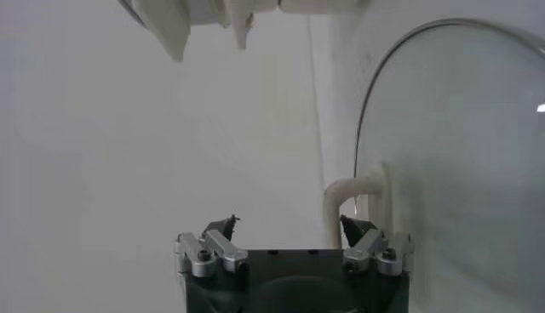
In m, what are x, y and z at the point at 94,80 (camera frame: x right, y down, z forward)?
(-0.384, -0.165, 0.593)

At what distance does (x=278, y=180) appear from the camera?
0.610 metres

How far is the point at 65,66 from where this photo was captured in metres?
0.590

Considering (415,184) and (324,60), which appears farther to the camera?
(324,60)

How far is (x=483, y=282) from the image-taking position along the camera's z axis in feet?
0.512

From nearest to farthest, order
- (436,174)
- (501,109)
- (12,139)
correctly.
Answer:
(501,109) → (436,174) → (12,139)

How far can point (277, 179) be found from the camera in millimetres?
610

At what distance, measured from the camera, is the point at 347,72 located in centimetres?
36.2

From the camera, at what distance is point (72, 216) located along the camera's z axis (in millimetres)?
592

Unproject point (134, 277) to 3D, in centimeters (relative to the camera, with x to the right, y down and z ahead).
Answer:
(-29.9, 25.8, 59.8)

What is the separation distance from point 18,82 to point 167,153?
13.59 inches

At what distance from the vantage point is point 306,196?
0.614m

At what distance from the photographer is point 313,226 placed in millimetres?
614

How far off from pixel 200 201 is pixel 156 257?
0.154m

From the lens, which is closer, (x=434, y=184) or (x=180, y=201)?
(x=434, y=184)

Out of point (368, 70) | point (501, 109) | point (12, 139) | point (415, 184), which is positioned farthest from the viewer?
point (12, 139)

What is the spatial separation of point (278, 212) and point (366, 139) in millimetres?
342

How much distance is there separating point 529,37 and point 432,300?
0.185 meters

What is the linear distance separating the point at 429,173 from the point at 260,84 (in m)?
0.459

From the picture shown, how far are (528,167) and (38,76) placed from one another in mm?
788

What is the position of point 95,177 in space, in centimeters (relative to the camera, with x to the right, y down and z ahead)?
(-38.1, 4.2, 59.4)

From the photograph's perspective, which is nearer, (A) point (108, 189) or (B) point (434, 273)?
(B) point (434, 273)

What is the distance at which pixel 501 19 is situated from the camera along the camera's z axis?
5.14 inches
